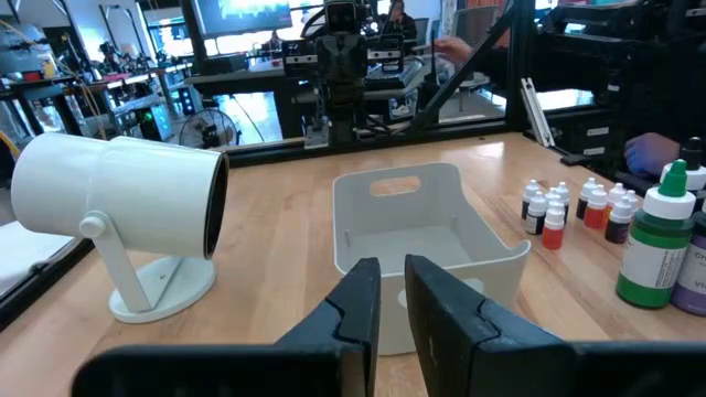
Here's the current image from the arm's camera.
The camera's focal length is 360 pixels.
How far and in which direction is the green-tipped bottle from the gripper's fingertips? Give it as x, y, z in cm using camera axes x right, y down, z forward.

(20.9, -0.3, 14.2)

